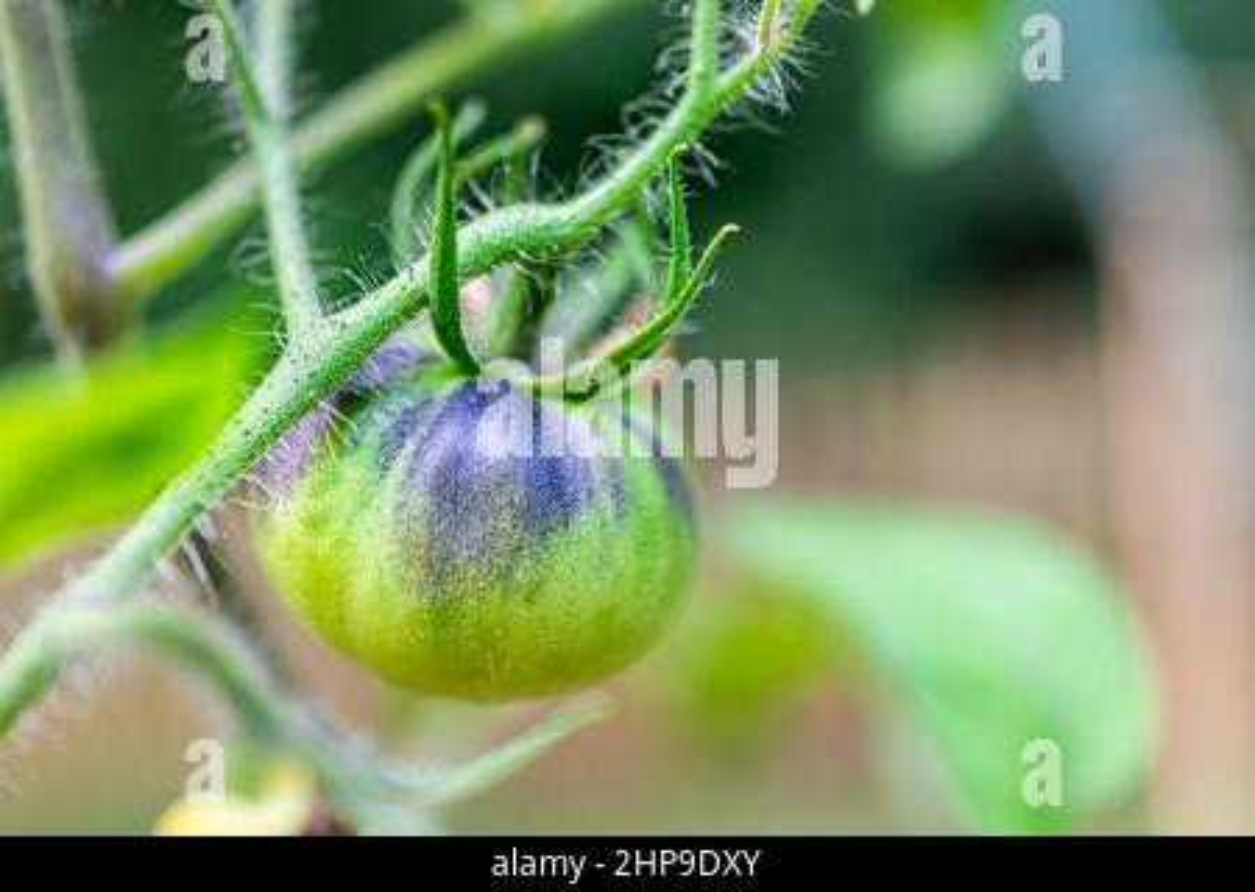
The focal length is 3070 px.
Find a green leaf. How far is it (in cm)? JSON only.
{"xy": [974, 645], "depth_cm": 37.9}
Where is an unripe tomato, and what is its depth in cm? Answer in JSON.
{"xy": [481, 542], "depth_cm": 26.8}
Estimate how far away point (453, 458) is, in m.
0.269
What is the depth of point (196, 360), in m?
0.302
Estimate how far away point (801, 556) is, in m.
0.405
